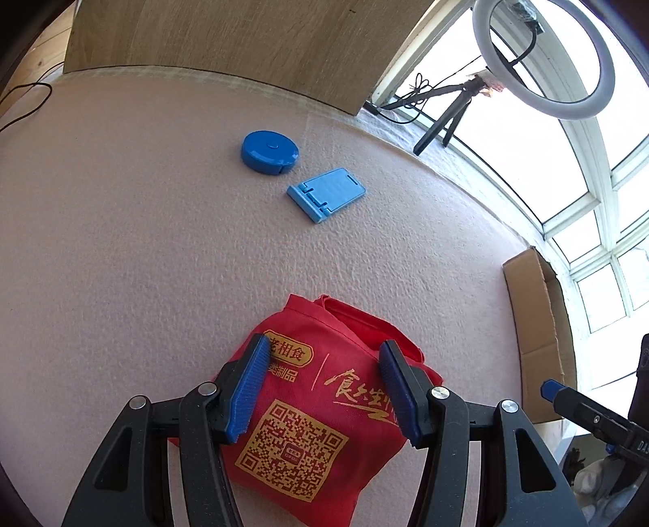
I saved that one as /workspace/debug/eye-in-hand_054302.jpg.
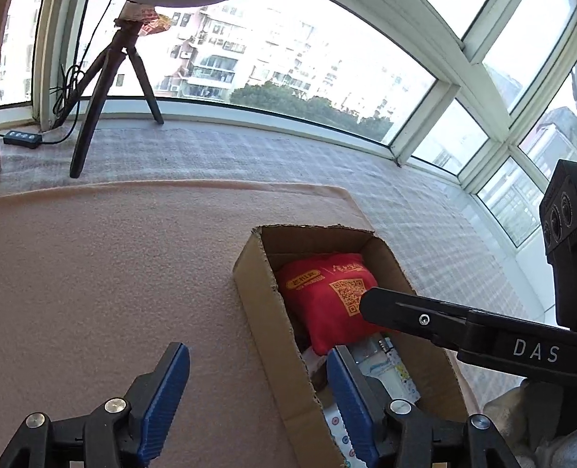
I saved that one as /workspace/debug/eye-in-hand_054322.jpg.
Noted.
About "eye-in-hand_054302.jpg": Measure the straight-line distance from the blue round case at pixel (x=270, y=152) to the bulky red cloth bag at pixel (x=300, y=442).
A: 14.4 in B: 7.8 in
B: 7.8 in
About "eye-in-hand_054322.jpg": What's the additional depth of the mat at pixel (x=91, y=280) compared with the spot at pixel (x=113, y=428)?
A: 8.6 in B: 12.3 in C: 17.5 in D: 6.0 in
D: 6.0 in
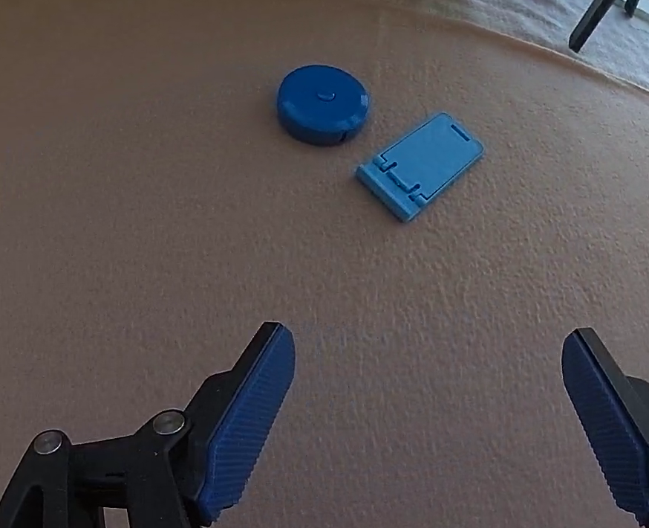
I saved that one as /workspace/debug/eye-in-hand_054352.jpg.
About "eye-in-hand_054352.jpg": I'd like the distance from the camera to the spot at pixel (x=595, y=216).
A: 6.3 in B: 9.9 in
B: 9.9 in
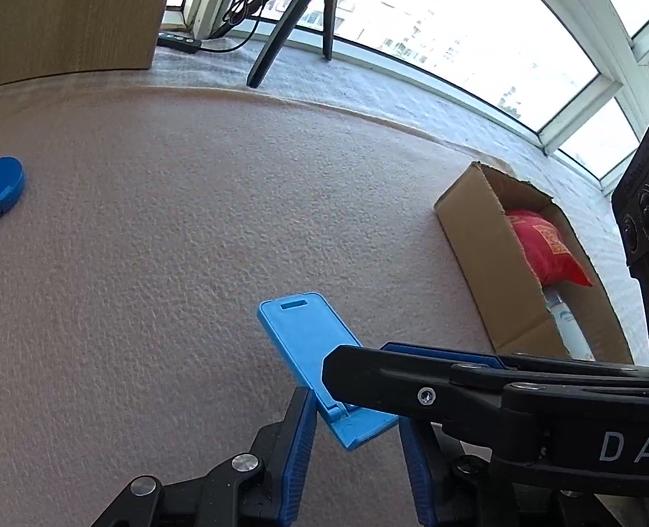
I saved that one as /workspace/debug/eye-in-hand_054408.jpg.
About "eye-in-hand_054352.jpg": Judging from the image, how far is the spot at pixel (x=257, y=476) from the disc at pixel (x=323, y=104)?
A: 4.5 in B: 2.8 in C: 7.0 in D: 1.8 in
C: 7.0 in
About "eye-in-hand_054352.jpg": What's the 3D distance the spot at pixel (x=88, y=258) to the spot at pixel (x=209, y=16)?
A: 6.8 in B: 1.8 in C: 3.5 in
A: 6.8 in
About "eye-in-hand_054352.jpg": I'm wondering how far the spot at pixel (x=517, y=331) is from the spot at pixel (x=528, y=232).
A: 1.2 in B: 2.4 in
B: 2.4 in
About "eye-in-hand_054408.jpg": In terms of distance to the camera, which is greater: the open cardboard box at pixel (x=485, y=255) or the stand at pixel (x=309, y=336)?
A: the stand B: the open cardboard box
B: the open cardboard box
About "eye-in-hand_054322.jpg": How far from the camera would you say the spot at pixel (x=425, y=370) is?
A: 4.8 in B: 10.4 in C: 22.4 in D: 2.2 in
B: 10.4 in
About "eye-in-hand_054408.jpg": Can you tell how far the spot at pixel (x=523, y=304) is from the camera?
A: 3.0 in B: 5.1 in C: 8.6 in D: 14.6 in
C: 8.6 in
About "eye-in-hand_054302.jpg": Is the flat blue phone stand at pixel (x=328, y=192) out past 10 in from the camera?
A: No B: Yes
A: No
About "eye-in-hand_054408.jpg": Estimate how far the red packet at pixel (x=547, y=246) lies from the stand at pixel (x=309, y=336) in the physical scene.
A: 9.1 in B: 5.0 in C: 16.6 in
A: 9.1 in
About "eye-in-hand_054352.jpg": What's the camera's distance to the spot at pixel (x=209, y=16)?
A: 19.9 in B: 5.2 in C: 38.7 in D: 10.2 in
D: 10.2 in
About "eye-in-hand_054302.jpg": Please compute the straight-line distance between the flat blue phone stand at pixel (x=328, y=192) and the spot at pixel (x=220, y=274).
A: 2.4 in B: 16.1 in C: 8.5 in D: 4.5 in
D: 4.5 in
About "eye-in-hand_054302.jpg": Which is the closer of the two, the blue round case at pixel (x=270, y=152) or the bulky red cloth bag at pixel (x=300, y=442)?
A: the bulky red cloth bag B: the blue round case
A: the bulky red cloth bag
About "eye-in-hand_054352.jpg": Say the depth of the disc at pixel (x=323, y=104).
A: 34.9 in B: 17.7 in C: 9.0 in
C: 9.0 in
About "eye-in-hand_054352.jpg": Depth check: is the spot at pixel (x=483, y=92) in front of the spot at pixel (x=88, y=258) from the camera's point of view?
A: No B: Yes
A: No
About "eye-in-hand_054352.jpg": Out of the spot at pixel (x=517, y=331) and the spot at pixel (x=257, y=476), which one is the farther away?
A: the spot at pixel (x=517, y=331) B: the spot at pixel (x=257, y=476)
A: the spot at pixel (x=517, y=331)
